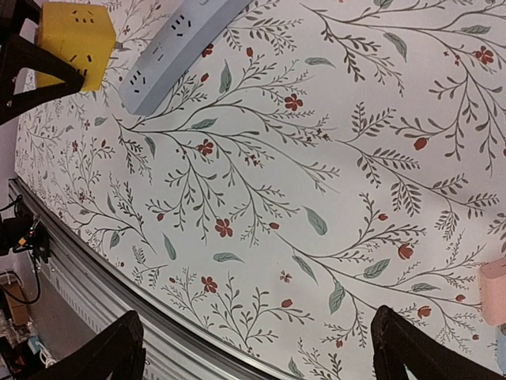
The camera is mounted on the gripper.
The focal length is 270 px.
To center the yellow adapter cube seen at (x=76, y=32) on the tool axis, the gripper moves 5.0 inches to the left and 5.1 inches up.
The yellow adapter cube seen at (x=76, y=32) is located 8.3 inches from the end effector's fingertips.
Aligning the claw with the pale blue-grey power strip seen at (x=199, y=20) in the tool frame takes 1.9 inches to the left and 5.4 inches up.
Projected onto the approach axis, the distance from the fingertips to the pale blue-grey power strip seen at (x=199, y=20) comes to 7.2 inches.
